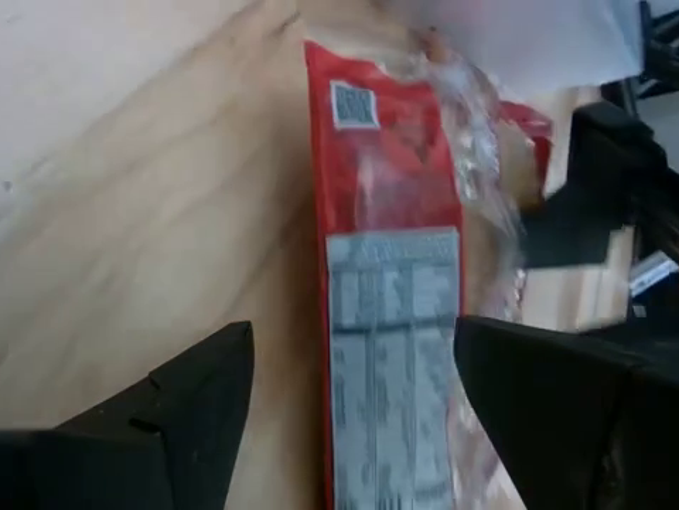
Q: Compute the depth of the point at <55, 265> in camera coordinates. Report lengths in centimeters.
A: 8.5 centimeters from the camera.
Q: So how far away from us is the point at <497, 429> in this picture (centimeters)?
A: Approximately 8.7 centimeters.
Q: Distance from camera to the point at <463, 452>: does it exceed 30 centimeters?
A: Nope
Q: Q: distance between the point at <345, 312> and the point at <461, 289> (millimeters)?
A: Around 35 millimeters.
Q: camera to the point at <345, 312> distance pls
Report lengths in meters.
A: It's roughly 0.114 meters from the lens.
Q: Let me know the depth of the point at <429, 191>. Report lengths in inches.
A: About 4.9 inches.
